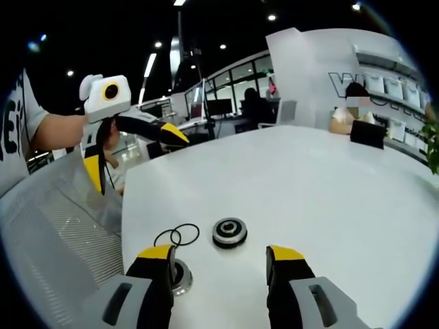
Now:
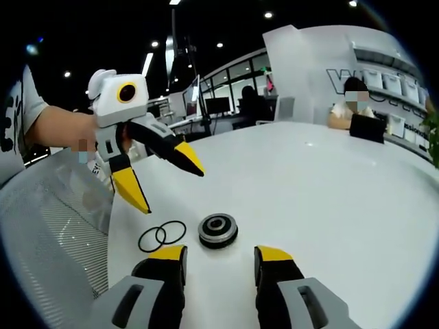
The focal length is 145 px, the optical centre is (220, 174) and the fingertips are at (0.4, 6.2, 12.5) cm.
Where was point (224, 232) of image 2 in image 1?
[236, 234]
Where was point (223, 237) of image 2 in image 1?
[235, 239]
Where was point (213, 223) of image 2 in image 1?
[226, 227]
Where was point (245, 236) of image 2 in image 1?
[253, 238]
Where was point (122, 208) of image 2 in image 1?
[133, 210]
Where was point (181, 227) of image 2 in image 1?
[195, 230]
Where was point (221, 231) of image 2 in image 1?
[233, 233]
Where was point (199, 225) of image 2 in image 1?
[213, 228]
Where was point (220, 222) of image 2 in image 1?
[232, 226]
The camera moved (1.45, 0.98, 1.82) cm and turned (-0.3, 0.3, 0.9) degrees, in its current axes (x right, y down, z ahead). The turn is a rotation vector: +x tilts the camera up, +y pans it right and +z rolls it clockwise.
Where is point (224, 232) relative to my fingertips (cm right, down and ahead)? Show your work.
Match in image 1: (236, 234)
Lens distortion: too large to triangulate
Estimated depth ≈ 13.9 cm
Right of the camera ≈ 0.4 cm
Down from the camera ≈ 5.9 cm
From the fingertips = (right, down, depth) - fingertips = (0.4, 5.9, 13.9) - (0.4, 6.2, 12.5) = (0.0, -0.3, 1.4) cm
Between the fingers? maybe
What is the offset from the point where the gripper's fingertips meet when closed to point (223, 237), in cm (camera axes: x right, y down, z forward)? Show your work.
Match in image 1: (235, 239)
Lens distortion: too large to triangulate
Estimated depth ≈ 13.4 cm
Right of the camera ≈ 0.3 cm
Down from the camera ≈ 6.3 cm
From the fingertips = (right, down, depth) - fingertips = (0.3, 6.3, 13.4) - (0.4, 6.2, 12.5) = (-0.1, 0.1, 0.9) cm
Between the fingers? maybe
